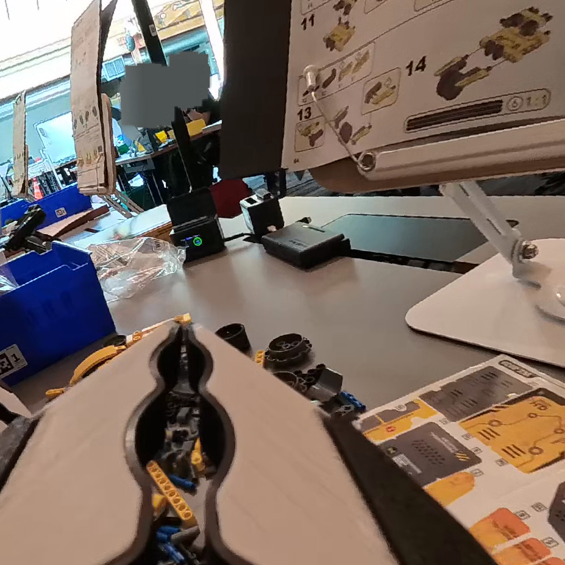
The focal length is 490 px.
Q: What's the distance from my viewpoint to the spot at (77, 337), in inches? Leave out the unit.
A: 22.1
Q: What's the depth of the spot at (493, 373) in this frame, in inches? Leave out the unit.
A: 13.3
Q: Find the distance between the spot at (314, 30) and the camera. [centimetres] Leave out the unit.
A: 38.2
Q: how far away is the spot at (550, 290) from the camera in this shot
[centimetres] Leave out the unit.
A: 39.7
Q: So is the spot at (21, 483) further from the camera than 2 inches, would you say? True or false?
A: true
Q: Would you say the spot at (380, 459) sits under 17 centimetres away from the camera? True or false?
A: true
